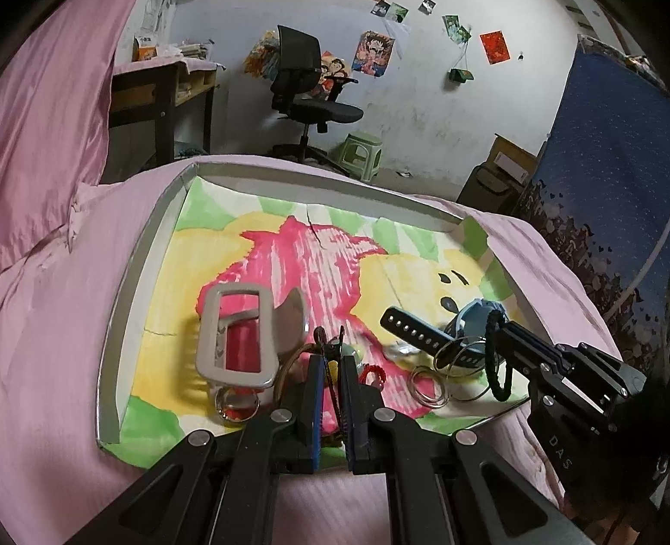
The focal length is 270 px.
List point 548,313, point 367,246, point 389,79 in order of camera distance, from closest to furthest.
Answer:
point 367,246
point 548,313
point 389,79

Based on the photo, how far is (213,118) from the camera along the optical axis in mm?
1461

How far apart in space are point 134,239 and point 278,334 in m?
0.164

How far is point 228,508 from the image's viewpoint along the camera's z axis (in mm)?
35

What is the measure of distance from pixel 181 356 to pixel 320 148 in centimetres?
200.7

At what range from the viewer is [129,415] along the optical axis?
7.9 cm

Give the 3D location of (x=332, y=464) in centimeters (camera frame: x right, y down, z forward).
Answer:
(-0.1, 9.2, 10.3)

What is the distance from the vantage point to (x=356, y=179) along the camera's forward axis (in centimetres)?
181.1

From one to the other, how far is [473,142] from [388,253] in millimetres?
2581

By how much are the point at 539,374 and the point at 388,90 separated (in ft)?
6.990

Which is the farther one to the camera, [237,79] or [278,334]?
[237,79]

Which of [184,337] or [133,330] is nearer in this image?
[133,330]

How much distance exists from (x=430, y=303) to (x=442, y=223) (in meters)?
0.162

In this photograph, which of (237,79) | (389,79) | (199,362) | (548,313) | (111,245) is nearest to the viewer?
(199,362)

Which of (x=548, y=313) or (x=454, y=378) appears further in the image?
(x=548, y=313)

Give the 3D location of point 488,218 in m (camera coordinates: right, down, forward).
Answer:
(0.330, -0.123, 0.498)

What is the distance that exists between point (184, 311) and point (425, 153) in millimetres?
2423

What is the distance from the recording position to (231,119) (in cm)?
151.3

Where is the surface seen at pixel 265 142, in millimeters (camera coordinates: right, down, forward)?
(-490, -952, 1716)

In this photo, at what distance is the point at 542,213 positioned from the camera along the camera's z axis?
0.993m

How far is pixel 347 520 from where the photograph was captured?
8.4 centimetres

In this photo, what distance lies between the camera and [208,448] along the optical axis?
0.179 feet

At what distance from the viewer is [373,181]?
6.162 ft
